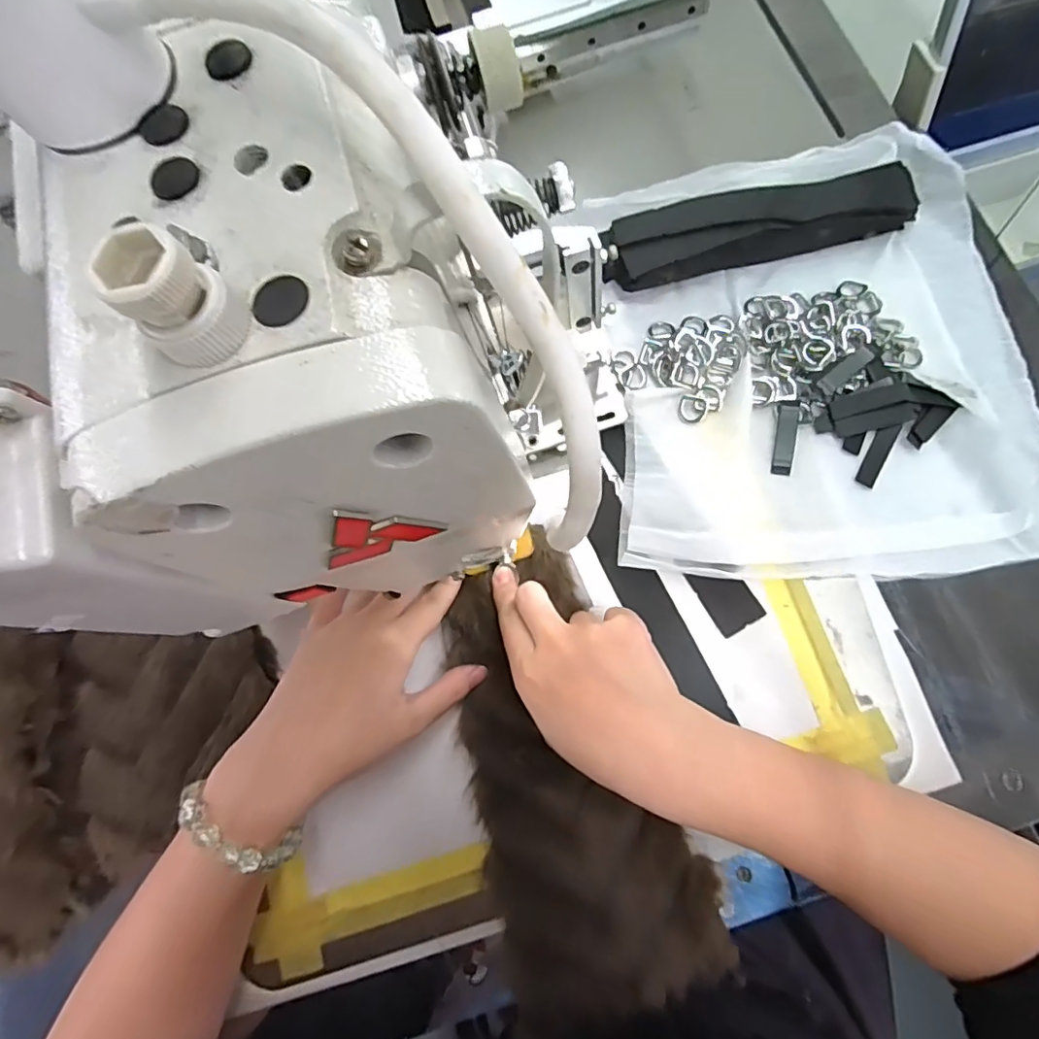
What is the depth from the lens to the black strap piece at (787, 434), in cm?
36.6
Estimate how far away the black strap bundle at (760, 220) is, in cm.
39.6
